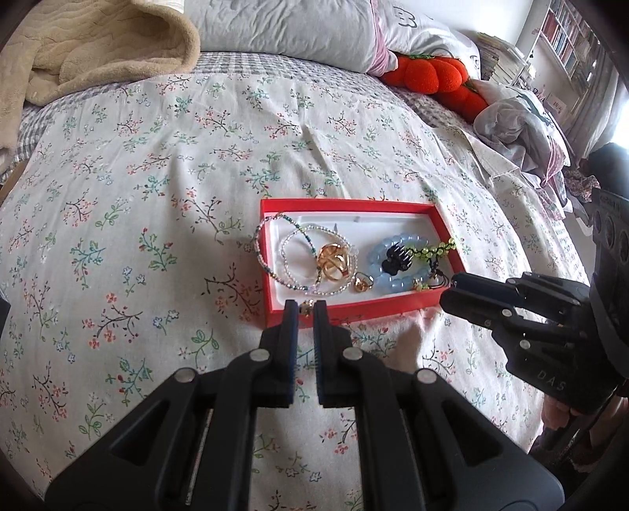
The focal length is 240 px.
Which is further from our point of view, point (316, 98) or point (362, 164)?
point (316, 98)

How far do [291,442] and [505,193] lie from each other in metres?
0.632

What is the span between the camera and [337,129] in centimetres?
38.3

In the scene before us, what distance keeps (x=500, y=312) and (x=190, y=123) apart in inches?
17.08

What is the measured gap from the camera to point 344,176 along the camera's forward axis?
0.296 m

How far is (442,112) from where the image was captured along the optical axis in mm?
579

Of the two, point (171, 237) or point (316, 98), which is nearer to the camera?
point (171, 237)

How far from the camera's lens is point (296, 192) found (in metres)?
0.265

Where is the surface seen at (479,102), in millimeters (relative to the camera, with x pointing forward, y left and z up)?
(584, -634, 525)

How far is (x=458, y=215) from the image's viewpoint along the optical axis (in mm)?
328

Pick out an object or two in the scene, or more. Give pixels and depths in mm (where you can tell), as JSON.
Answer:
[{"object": "bed", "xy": [157, 165], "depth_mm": 245}, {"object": "window glare", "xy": [617, 130]}]

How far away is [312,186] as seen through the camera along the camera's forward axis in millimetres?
273

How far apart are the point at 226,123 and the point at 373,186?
244 mm

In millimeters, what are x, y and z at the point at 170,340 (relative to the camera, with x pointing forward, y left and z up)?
(156, 103, -71)

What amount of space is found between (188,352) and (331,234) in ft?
0.499

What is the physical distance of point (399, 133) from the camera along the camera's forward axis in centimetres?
41.9

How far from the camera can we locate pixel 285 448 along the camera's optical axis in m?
0.131

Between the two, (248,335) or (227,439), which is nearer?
(227,439)
